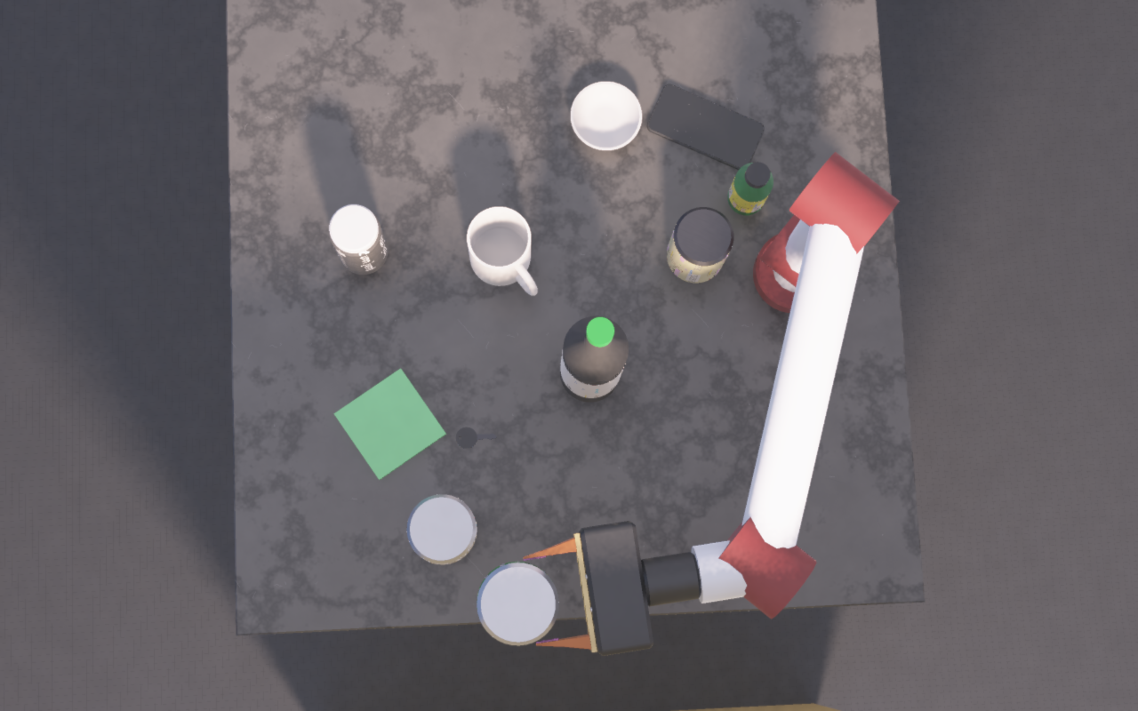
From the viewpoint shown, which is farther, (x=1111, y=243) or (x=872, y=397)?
(x=1111, y=243)

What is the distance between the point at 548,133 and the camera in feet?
7.062

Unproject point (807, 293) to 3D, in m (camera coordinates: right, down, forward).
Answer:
(0.247, -0.064, 1.719)

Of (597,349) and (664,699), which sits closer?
(597,349)

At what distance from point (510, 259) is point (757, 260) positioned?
0.313 meters

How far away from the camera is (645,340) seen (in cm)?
211.2

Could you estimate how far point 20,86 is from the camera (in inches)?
122.51

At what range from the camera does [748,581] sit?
1718 millimetres

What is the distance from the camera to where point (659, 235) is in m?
2.135

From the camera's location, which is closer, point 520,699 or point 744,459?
point 744,459

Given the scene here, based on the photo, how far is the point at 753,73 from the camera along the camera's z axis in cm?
217.3

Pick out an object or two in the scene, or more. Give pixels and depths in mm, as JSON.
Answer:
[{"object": "can", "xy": [442, 529], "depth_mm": 2032}]

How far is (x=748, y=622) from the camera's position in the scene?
2.986 metres

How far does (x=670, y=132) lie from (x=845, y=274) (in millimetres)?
503

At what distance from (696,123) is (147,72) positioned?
1.384m

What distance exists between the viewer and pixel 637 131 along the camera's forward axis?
2128 millimetres

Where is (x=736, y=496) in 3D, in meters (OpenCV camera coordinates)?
(0.210, 0.177, 2.083)

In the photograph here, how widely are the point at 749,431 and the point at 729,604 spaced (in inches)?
8.60
